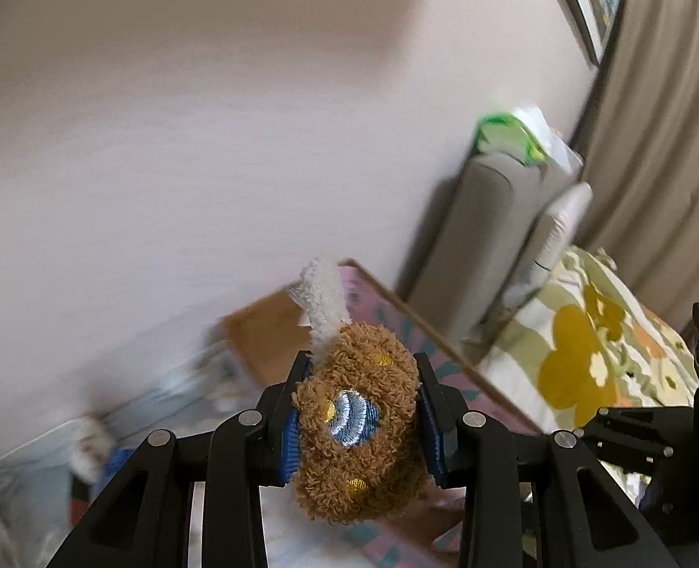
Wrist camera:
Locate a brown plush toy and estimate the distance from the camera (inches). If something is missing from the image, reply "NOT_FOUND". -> (x=357, y=427), 3.4 inches
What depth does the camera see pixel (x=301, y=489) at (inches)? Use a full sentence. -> From the viewpoint of this photo, pixel (x=301, y=489) is 3.2 inches away.
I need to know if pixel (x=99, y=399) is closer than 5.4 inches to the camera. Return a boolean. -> false
